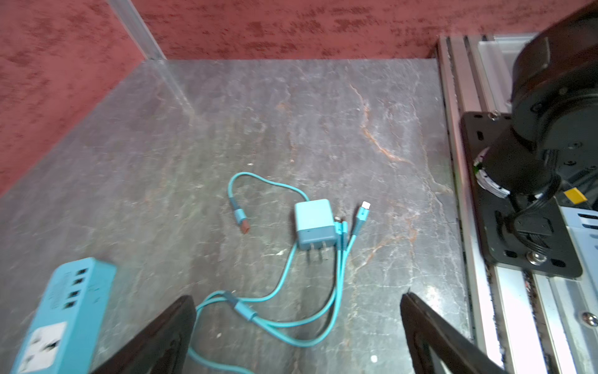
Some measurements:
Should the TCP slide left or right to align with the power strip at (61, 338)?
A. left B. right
A.

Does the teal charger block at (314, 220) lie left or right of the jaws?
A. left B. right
B.

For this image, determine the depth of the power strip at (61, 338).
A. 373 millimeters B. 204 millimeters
B.

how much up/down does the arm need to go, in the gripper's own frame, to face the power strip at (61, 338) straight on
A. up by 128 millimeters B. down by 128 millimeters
B.

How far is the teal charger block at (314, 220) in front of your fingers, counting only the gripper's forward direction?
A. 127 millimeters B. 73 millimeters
A.

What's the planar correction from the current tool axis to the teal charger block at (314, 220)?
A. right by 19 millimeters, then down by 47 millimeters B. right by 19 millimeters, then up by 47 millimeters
A.

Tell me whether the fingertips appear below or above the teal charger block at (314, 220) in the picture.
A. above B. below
B.

